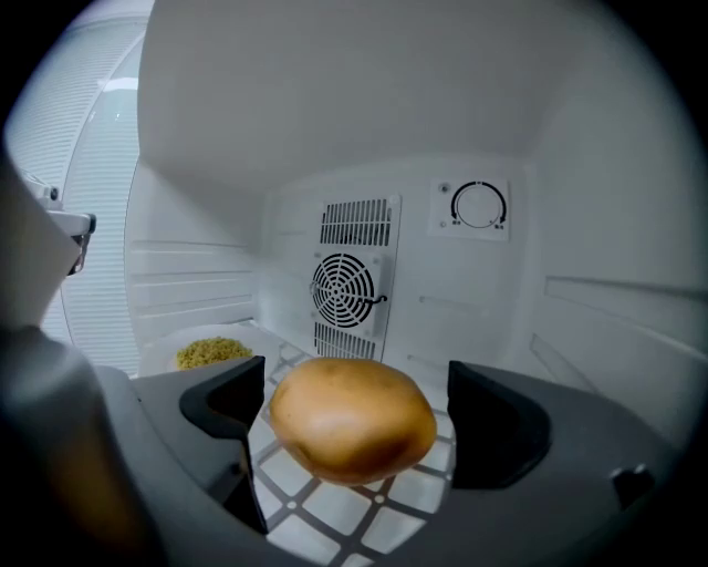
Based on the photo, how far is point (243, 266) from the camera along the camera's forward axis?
24.0cm

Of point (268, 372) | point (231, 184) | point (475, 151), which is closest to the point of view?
point (475, 151)

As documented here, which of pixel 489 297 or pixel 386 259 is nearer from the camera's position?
pixel 489 297

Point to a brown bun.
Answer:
[352,419]

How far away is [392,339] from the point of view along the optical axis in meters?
0.161

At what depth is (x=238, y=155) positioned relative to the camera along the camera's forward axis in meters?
0.136

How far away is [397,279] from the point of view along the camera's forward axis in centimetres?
15.4

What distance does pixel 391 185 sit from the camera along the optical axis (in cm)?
14.8

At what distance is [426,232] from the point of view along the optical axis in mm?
136

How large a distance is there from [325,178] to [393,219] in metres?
0.105

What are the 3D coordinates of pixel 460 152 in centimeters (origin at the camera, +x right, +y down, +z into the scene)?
(8.8, -10.8, 10.4)

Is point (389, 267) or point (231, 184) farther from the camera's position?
point (231, 184)

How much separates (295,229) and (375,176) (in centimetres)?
12.7

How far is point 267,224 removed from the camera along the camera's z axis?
250 millimetres

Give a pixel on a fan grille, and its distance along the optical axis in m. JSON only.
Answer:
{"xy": [347, 291], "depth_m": 0.169}

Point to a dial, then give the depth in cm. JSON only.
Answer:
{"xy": [480, 206], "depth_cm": 11.0}

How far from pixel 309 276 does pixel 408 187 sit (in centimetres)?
15.4

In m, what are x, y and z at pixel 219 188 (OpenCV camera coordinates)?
(-0.190, -0.133, 0.180)

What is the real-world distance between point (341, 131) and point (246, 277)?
243 mm

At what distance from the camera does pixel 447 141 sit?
0.326 feet
